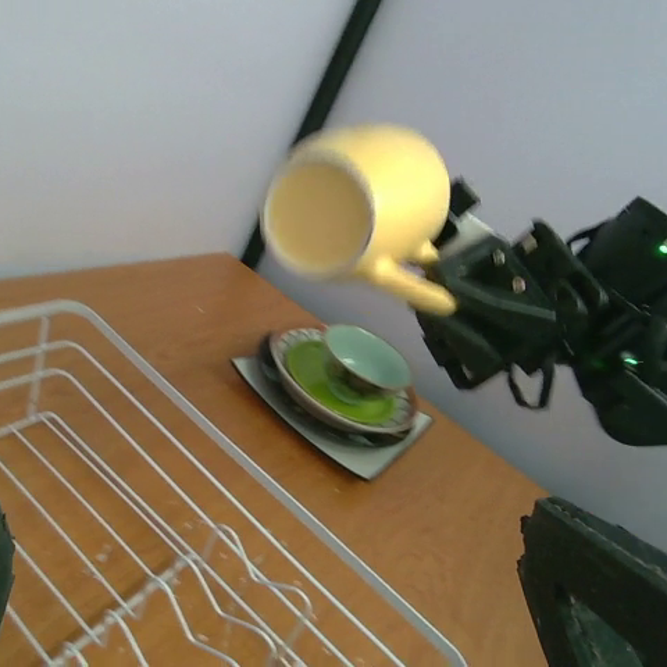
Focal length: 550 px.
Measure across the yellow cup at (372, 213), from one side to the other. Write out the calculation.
Real size ≈ 7.4 cm
Edge pixels: (354, 276), (397, 127)
Size in the image = √((397 − 354)² + (276 − 127)²) = 155 px
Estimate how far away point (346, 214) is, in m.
0.235
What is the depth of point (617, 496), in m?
0.747
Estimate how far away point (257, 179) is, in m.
0.927
